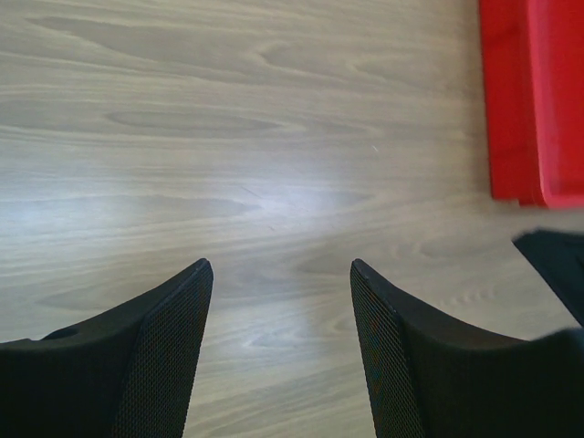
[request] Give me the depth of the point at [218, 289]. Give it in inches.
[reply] Approximately 12.9 inches
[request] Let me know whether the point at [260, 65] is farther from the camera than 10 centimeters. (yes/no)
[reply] Yes
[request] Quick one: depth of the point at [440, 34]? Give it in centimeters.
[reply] Approximately 44.7 centimeters
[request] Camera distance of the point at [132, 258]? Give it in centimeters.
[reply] Approximately 30.1 centimeters
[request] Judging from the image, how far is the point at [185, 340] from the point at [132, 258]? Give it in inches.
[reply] Approximately 8.4 inches
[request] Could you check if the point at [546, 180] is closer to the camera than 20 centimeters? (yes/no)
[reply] No
